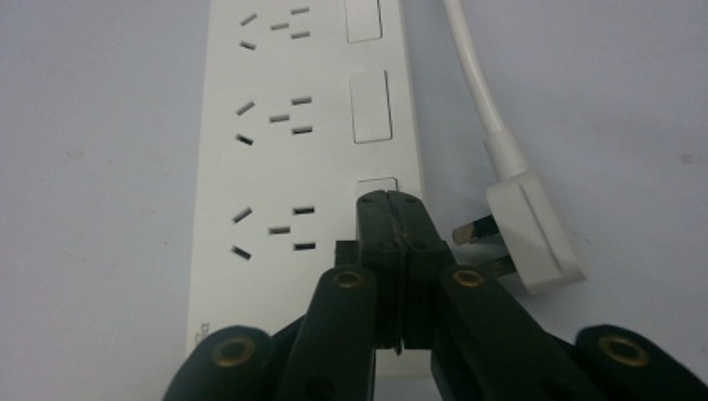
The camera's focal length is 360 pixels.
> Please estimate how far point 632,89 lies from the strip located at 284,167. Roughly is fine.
about 14 centimetres
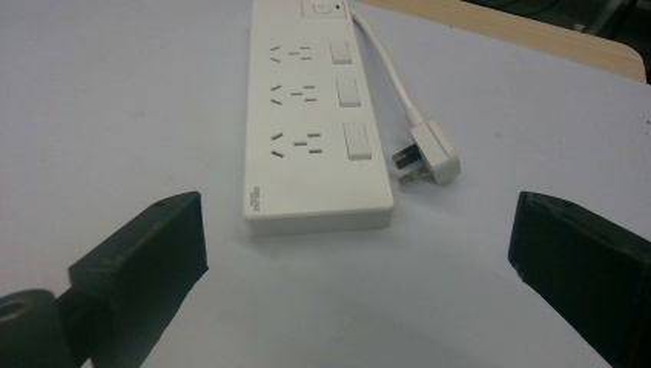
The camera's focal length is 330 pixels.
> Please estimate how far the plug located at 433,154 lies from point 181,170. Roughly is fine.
about 16 centimetres
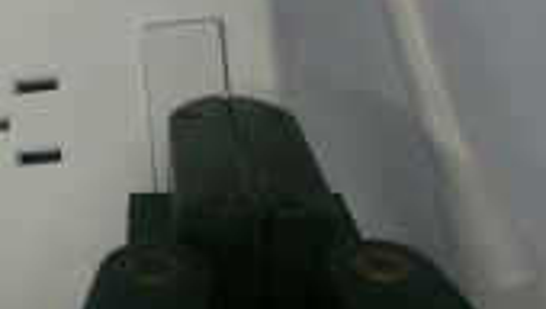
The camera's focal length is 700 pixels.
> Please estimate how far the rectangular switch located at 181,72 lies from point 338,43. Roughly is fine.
about 4 centimetres
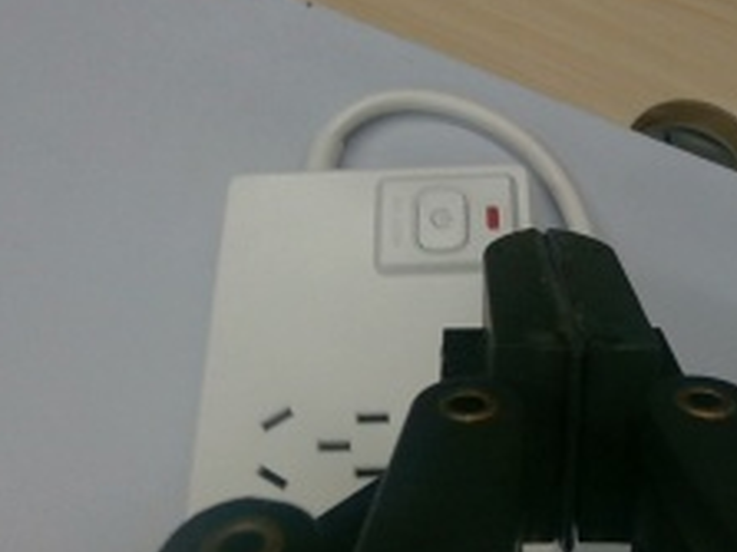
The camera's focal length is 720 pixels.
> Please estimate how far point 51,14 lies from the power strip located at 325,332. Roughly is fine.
about 18 centimetres
